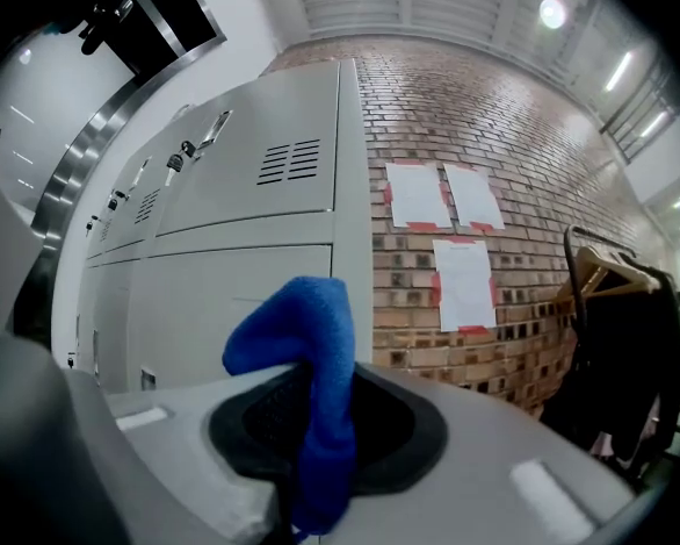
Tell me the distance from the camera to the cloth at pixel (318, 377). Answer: 3.6 inches
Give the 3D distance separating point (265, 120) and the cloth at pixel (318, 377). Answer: 13.1 inches
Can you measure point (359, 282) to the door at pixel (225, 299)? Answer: 4.7 inches
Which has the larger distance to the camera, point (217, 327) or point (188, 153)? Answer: point (188, 153)
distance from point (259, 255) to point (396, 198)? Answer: 24.4 inches
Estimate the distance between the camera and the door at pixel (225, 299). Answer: 5.5 inches
